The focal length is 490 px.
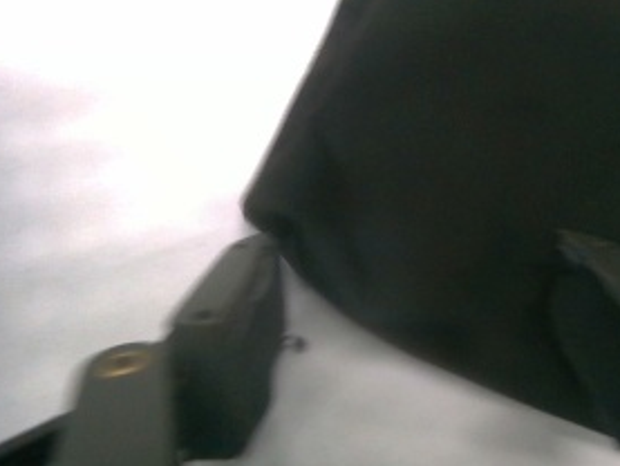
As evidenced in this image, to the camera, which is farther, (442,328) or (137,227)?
(137,227)

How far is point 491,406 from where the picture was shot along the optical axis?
0.095m

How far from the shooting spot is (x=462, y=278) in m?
0.093

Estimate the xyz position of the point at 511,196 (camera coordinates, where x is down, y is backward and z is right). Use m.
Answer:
(-0.008, -0.099, 0.043)

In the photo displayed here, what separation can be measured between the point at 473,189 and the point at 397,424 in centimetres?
5.2

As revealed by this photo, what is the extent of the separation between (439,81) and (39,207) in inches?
3.86

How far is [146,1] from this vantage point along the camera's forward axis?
144 mm

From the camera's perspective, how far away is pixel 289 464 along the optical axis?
0.097 m

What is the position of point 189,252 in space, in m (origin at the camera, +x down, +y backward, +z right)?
(0.004, -0.115, -0.027)

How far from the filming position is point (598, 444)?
93 millimetres

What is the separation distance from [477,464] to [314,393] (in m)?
0.037

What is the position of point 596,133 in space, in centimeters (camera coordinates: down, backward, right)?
(-2.4, -10.7, 6.8)

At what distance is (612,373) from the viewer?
0.068 meters

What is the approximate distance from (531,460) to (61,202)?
120 millimetres

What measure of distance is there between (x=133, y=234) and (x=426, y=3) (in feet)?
0.291

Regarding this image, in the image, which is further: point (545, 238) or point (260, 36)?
point (260, 36)

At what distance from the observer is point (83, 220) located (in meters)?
0.119

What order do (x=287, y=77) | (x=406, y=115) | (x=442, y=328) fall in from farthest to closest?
1. (x=287, y=77)
2. (x=406, y=115)
3. (x=442, y=328)

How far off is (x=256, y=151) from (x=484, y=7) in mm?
67

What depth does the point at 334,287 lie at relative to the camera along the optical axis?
92mm

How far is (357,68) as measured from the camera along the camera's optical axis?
11.2 centimetres

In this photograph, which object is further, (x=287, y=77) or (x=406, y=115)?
(x=287, y=77)

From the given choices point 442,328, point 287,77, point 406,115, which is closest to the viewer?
point 442,328
